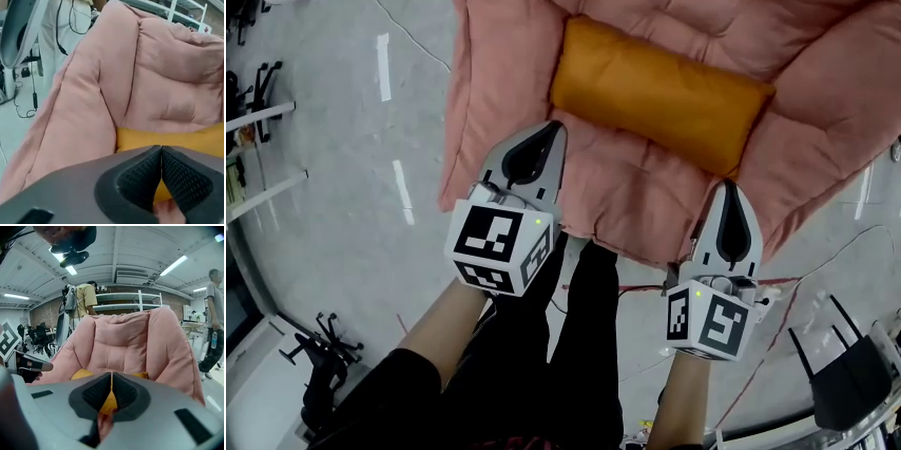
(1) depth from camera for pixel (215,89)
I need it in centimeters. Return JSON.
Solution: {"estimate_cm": 28.4}
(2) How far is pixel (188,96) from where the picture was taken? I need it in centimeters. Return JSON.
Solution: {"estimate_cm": 32.0}
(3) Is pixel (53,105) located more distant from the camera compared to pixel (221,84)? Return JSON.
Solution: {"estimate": false}
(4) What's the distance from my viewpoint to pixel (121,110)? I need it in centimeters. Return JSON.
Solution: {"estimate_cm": 32.9}
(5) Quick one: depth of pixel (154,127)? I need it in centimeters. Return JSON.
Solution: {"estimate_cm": 34.6}
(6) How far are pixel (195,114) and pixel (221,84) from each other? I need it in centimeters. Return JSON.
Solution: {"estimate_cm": 16.3}
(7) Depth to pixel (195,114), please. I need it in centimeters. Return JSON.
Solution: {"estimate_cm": 31.8}
